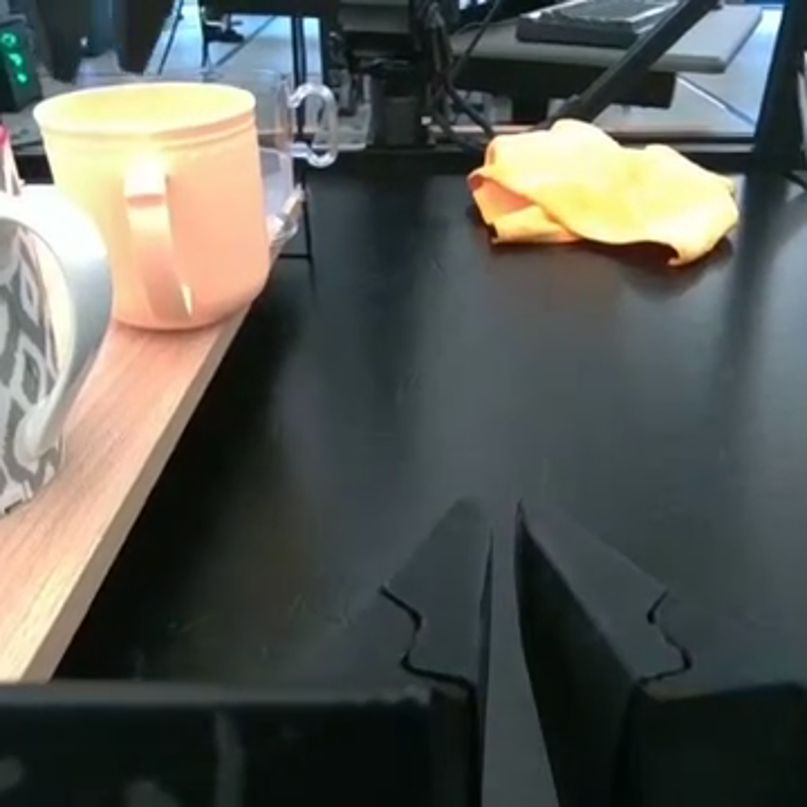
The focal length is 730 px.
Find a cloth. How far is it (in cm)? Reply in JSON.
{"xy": [568, 187], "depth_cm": 54.9}
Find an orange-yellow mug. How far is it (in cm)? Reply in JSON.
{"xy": [153, 160], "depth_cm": 26.2}
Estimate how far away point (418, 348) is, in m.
0.41
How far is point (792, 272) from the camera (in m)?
0.50
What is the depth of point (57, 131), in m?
0.26
